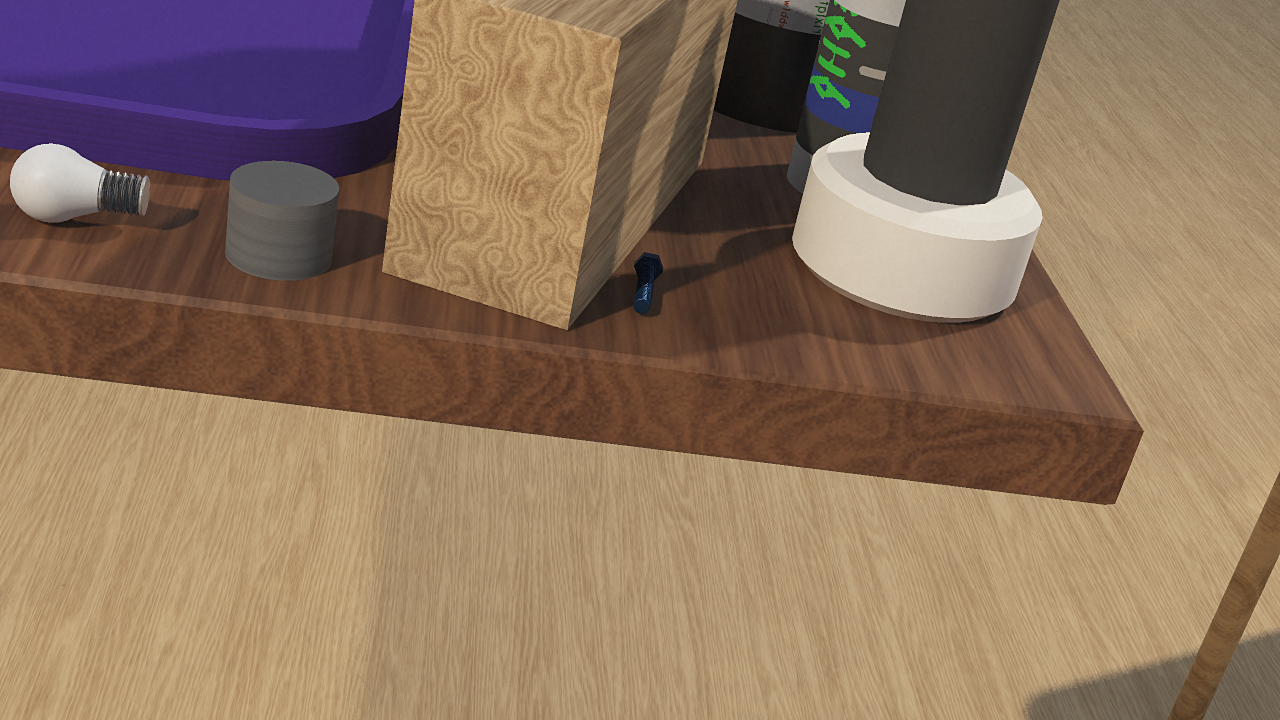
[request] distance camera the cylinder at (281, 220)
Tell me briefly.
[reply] The depth is 444 mm.
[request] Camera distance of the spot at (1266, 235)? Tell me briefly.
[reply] About 2744 mm from the camera.
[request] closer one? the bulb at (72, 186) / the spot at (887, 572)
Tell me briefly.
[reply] Closer: the bulb at (72, 186)
